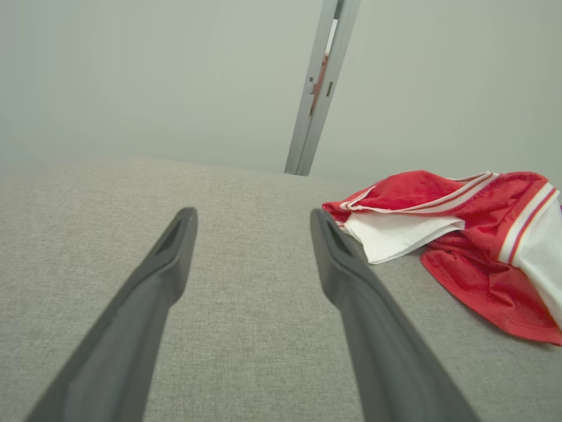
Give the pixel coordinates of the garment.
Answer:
[468, 246]

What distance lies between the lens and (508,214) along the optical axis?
31.1 centimetres

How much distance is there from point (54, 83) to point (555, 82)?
1.31 m

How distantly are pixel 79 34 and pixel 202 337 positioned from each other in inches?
28.90

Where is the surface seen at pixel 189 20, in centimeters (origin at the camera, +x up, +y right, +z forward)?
(42.9, -20.3, 59.6)

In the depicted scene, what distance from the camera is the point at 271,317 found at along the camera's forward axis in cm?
23.8

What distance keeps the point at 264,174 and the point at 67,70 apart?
0.58 m

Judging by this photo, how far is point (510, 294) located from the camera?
0.962 feet

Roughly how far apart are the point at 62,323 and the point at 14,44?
756 millimetres

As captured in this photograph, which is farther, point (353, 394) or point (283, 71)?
point (283, 71)

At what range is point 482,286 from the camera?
0.31 meters

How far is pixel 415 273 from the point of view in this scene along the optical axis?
32.6cm

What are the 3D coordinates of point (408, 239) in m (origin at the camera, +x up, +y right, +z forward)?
(-0.031, 0.142, 0.339)

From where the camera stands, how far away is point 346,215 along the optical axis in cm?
35.9

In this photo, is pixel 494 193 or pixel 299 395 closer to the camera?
pixel 299 395

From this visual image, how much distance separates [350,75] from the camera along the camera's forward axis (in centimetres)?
71.7

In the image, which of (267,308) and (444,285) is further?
(444,285)

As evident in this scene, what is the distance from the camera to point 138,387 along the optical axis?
60mm
